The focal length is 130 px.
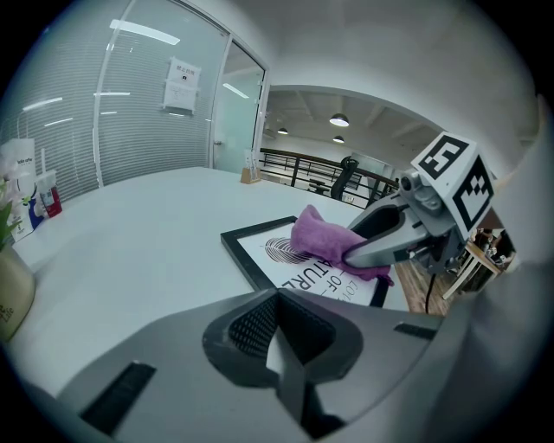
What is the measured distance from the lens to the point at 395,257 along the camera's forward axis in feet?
0.368

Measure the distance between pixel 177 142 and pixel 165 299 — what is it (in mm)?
1504

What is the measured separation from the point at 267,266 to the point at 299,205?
25.9 cm

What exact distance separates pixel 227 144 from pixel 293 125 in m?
3.078

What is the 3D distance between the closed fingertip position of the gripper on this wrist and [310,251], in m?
0.056

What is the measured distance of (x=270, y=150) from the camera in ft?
7.589

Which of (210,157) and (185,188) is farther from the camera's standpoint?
(210,157)

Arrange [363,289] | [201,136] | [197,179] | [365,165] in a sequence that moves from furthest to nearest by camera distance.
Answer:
[365,165] > [201,136] > [197,179] > [363,289]

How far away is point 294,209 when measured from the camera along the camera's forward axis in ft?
1.097

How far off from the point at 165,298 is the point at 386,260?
23.3cm

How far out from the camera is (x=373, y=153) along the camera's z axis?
11.561 ft

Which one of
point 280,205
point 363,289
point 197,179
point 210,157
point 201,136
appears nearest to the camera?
point 363,289

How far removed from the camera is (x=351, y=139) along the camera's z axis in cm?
357.1

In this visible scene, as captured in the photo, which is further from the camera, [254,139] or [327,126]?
[327,126]

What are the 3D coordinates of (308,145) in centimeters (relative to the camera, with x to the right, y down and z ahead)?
(114.7, -275.5, 420.8)

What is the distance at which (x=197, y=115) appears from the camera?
1021 millimetres

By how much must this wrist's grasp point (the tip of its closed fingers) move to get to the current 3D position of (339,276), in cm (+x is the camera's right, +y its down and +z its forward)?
(7.1, 1.4, 3.8)

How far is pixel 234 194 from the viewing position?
37.2 cm

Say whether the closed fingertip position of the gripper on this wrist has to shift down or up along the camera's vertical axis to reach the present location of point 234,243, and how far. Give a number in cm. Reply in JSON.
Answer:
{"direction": "up", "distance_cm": 2.6}

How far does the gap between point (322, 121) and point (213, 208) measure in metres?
4.867

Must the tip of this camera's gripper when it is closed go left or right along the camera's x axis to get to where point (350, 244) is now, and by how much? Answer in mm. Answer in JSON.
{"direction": "right", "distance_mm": 84}

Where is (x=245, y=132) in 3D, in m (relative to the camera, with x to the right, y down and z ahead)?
(-0.543, -1.576, 1.991)

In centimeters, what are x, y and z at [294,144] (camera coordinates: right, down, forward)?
(65.8, -283.9, 426.9)

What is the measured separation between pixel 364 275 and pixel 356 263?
23 mm

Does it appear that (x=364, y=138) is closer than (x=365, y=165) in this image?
Yes

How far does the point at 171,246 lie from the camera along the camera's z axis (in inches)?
5.99

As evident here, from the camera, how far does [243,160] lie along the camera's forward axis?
222.8 centimetres
